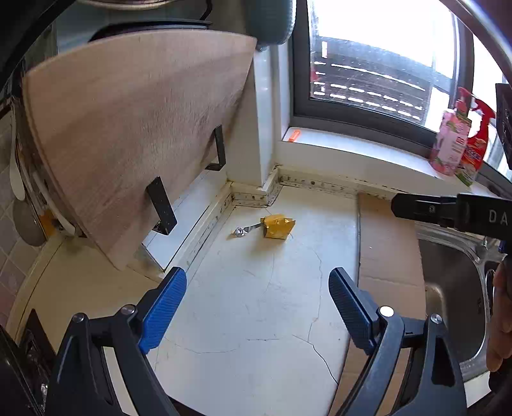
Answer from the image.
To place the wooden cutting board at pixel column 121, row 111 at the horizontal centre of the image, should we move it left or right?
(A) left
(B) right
B
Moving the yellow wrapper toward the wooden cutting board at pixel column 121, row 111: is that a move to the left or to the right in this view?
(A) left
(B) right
A
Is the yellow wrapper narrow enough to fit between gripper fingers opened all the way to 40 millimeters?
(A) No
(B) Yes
A
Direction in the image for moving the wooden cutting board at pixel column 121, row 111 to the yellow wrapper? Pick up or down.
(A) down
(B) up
A
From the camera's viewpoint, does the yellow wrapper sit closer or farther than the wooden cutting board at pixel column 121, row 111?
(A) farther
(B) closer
A
